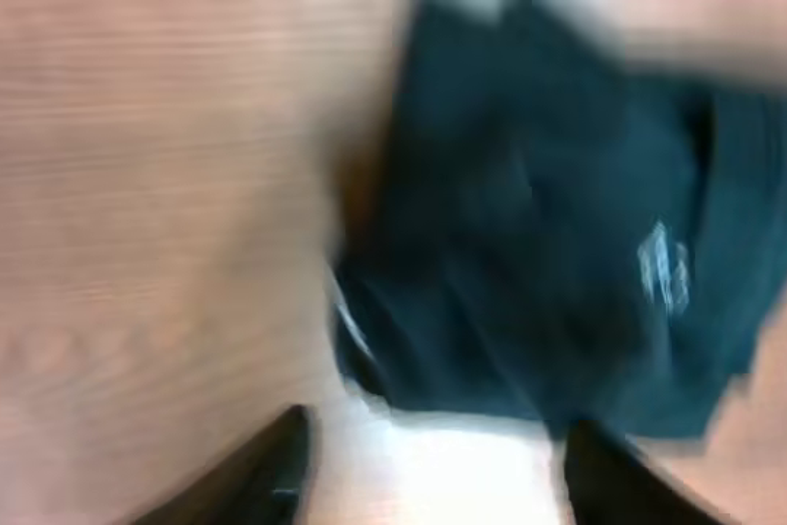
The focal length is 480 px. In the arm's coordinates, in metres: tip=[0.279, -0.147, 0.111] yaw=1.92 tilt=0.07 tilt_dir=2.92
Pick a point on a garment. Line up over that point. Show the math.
Garment: pixel (585, 250)
Going straight down, the gripper lands at: (429, 255)
Offset right in the image ~ 0.058 m
Offset up in the image ~ 0.004 m
Image right, in the arm's axes = (cos(yaw), sin(yaw)) = (cos(1.92), sin(1.92)) = (-0.342, 0.940)
Image up, in the arm's axes = (-sin(yaw), cos(yaw)) = (-0.940, -0.342)
Move = offset right * image right + offset up * image up = 0.058 * (-0.342, 0.940) + 0.004 * (-0.940, -0.342) = (-0.024, 0.053) m
Target = tip + move = (0.279, -0.147) + (-0.024, 0.053) = (0.255, -0.094) m
Distance to move = sqrt((-0.024)**2 + 0.053**2) = 0.058 m
Lined up already (within 0.02 m)? 0.058 >= 0.02, so no
